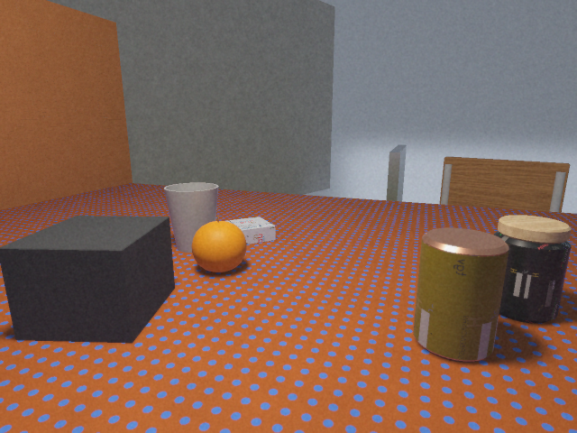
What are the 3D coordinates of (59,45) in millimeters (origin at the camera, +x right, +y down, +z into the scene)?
(-639, -478, 1044)

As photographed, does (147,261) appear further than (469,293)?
Yes

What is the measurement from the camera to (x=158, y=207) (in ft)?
3.138

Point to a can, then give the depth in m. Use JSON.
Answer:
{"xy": [459, 293], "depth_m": 0.326}

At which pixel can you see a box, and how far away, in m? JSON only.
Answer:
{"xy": [88, 279], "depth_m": 0.357}

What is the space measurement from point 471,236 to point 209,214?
409 millimetres

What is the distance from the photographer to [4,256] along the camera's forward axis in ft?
1.165

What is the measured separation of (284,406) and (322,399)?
0.102 ft

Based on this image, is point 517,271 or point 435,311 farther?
point 517,271

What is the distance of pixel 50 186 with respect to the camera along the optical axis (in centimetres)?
105.4

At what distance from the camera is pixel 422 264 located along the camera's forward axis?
13.96 inches

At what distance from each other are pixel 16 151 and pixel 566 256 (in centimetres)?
115.8

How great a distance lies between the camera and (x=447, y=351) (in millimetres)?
342

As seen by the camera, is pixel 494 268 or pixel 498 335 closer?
pixel 494 268

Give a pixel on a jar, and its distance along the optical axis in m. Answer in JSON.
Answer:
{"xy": [534, 267], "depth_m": 0.391}

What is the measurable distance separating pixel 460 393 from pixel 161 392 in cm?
24.4

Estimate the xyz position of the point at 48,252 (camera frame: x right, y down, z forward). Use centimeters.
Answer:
(-22.6, 3.4, 35.2)

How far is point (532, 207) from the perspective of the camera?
1.374 metres

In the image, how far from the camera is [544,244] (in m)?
0.387

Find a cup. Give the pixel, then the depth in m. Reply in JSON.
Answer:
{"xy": [190, 210], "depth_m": 0.603}

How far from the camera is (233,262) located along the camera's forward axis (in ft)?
1.728
